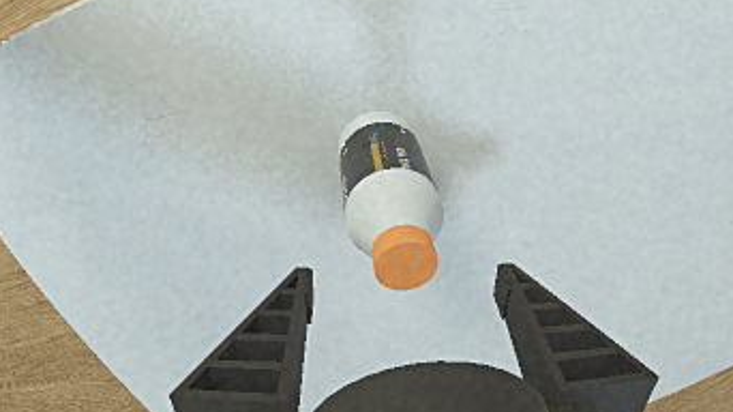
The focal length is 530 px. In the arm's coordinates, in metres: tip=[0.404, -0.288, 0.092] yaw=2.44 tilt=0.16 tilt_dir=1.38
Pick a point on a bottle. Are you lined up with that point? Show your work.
Bottle: at (391, 198)
Spot straight below the gripper: (361, 92)
Offset right in the image ≈ 0.006 m
Offset up in the image ≈ -0.018 m
Image right, in the arm's axes = (cos(yaw), sin(yaw)) = (cos(2.44), sin(2.44)) = (-0.764, 0.645)
Image up, in the arm's axes = (-sin(yaw), cos(yaw)) = (-0.645, -0.764)
Move = offset right × image right + offset up × image up = 0.006 × (-0.764, 0.645) + (-0.018) × (-0.645, -0.764) = (0.007, 0.018) m
New position = tip + move = (0.404, -0.288) + (0.007, 0.018) = (0.411, -0.270) m
Length of the move = √(0.007² + 0.018²) = 0.019 m
Lined up (within 0.02 m)? 0.019 < 0.02, so yes
